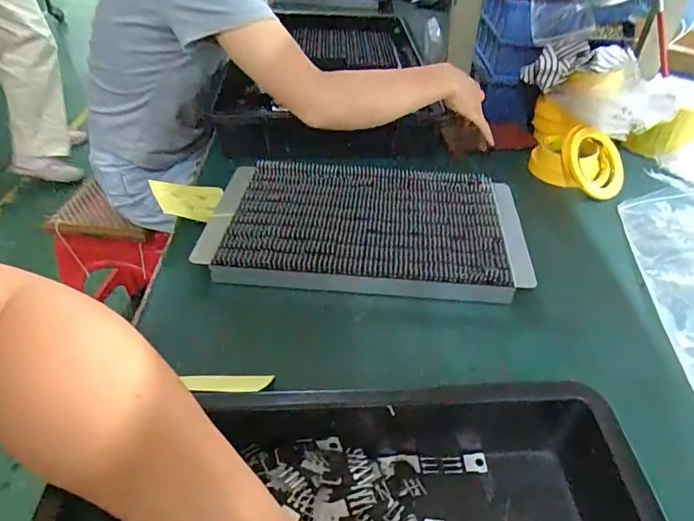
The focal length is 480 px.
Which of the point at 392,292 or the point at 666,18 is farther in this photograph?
the point at 666,18

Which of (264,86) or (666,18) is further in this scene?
(666,18)

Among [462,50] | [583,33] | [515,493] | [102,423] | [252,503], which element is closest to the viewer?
[252,503]

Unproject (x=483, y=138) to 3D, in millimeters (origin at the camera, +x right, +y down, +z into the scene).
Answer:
(242, -213, 839)

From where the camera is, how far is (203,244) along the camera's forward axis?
54.9cm

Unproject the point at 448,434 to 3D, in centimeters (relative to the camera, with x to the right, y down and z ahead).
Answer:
(8.4, 14.2, 37.7)

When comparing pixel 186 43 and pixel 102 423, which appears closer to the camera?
pixel 102 423

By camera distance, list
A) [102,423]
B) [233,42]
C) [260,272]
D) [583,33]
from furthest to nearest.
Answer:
[583,33] > [233,42] > [260,272] > [102,423]

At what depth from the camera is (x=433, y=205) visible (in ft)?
2.047

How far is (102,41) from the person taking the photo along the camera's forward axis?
2.579 ft

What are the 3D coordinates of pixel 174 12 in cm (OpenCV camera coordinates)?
(-24.9, -36.0, 73.6)

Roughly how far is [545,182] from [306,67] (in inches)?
15.96

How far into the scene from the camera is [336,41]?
3.657ft

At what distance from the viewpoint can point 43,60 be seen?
1.955m

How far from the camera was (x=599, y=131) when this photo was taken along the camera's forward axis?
2.464 ft

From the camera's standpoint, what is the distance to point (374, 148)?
31.40 inches

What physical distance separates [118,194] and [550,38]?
836 millimetres

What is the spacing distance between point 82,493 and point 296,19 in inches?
45.02

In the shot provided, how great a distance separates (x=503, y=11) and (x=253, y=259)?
0.668 m

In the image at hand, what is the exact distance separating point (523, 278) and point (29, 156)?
2006 millimetres

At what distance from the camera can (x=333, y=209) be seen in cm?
60.4

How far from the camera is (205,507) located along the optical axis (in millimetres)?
228

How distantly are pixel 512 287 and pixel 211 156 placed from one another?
65.1 cm
